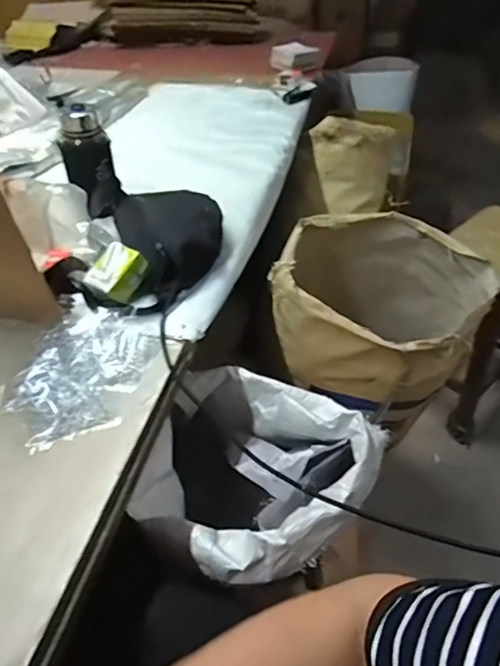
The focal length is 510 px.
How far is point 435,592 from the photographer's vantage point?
0.32m

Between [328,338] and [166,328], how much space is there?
10.53 inches

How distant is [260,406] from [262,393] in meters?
0.02

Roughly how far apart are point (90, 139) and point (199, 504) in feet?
2.03

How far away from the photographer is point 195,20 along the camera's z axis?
1966mm

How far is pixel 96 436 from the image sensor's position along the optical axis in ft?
1.73

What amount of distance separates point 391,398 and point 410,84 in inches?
79.83

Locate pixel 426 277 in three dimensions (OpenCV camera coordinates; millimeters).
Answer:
(358, -113, 1034)

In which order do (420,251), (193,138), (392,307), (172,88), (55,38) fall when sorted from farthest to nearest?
(55,38)
(172,88)
(193,138)
(392,307)
(420,251)

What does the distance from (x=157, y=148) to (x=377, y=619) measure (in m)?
1.15

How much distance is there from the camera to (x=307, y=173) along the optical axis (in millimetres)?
1415

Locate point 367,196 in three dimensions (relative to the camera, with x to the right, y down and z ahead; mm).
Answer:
(332, -386, 1434)

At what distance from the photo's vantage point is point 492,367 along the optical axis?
1676 millimetres

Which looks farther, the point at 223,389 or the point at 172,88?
the point at 172,88

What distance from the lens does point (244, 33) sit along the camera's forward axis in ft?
6.52

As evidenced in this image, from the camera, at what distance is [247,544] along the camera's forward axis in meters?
0.57

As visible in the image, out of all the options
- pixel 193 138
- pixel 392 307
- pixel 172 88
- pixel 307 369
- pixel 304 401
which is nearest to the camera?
pixel 304 401

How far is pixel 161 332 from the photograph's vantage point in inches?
25.27

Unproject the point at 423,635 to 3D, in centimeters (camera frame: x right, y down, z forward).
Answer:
(10.4, 18.1, 30.4)

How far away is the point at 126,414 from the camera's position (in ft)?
1.81

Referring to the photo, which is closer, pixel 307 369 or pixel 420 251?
pixel 307 369

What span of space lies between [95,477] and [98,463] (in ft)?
0.06

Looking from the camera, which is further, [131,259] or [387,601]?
[131,259]
